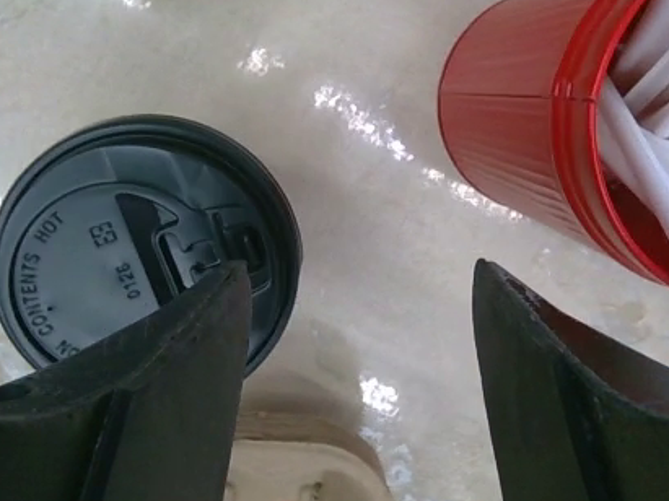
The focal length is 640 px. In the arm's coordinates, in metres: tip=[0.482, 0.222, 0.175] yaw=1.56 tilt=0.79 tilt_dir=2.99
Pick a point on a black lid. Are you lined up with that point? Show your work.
Black lid: at (127, 212)
Going straight down, the gripper lands at: (317, 202)
Offset right in the image ≈ -0.059 m
Offset up in the image ≈ 0.011 m
Image right, in the arm's axes = (cos(yaw), sin(yaw)) = (cos(1.56), sin(1.56)) = (0.011, 1.000)
Image up, in the arm's axes = (-sin(yaw), cos(yaw)) = (-1.000, 0.011)
Move = offset right * image right + offset up * image up = -0.059 * (0.011, 1.000) + 0.011 * (-1.000, 0.011) = (-0.012, -0.059) m
Target = tip + move = (0.482, 0.222) + (-0.012, -0.059) = (0.470, 0.163) m
Distance to move = sqrt((-0.012)^2 + (-0.059)^2) = 0.060 m
Lined up (within 0.02 m)? 0.060 >= 0.02, so no
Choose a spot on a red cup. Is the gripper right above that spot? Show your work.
Red cup: at (524, 72)
Going straight down, the gripper lands at: (317, 202)
Offset right in the image ≈ 0.057 m
Offset up in the image ≈ 0.052 m
Image right, in the arm's axes = (cos(yaw), sin(yaw)) = (cos(1.56), sin(1.56)) = (0.011, 1.000)
Image up, in the arm's axes = (-sin(yaw), cos(yaw)) = (-1.000, 0.011)
Move = offset right * image right + offset up * image up = 0.057 * (0.011, 1.000) + 0.052 * (-1.000, 0.011) = (-0.051, 0.058) m
Target = tip + move = (0.482, 0.222) + (-0.051, 0.058) = (0.431, 0.280) m
Distance to move = sqrt((-0.051)^2 + 0.058^2) = 0.077 m
Lined up (within 0.02 m)? 0.077 >= 0.02, so no
